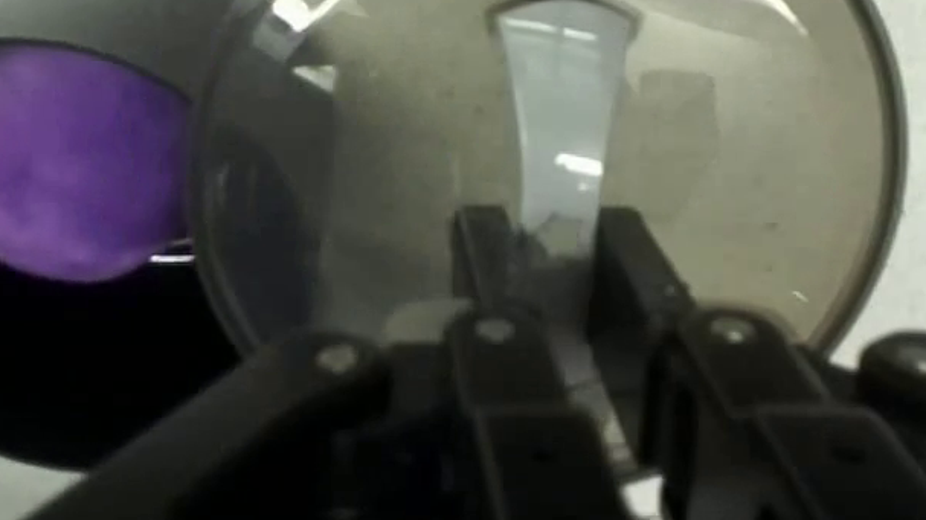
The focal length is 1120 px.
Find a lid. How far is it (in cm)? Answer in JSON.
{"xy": [553, 32], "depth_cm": 16.2}
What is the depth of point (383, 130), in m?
0.172
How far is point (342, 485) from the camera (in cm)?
11.9
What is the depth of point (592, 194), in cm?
16.0
